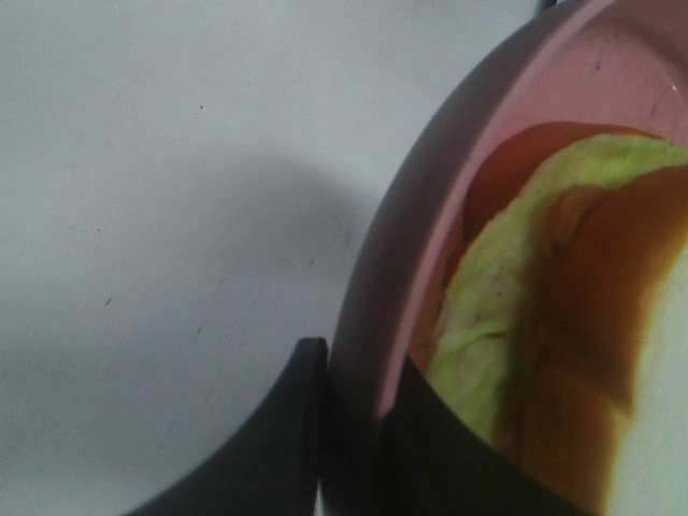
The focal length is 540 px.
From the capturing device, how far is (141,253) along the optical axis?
0.273m

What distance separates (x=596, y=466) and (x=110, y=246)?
0.230 metres

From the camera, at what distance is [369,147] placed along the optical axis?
0.361m

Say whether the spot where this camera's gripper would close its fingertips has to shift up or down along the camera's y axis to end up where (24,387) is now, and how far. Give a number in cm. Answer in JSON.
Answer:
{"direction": "down", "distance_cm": 3.8}

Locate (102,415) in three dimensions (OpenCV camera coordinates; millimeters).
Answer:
(-123, 91, 276)

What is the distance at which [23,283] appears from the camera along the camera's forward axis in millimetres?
241

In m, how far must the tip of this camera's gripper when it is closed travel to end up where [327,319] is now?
0.247

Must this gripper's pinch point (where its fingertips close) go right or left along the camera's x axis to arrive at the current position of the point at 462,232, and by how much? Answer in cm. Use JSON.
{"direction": "right", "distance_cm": 2.5}

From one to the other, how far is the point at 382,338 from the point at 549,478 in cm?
5.5

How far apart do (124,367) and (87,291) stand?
0.046 metres

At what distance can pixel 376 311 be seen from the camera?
88 millimetres

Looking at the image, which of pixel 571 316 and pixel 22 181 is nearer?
pixel 571 316

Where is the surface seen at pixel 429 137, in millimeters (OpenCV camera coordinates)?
(15, -18, 97)

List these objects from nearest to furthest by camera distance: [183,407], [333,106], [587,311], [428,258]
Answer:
[428,258], [587,311], [183,407], [333,106]

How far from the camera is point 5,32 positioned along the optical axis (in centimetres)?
21.9

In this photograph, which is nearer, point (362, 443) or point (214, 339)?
point (362, 443)

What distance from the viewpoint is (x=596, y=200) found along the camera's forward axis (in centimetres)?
11.6

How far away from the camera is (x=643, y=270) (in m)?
0.102

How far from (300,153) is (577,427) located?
247 mm

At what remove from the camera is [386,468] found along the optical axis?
3.37 inches

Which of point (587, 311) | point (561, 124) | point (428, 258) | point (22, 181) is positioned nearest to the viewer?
point (428, 258)

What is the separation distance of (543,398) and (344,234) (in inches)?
10.03

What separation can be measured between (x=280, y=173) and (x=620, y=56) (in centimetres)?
20.6

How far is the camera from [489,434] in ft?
0.386

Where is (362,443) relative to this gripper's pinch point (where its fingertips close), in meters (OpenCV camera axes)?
(0.003, 0.002, -0.034)

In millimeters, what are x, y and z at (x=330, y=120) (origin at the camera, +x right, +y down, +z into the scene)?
(-8, -73, 335)

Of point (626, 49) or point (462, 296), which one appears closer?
point (462, 296)
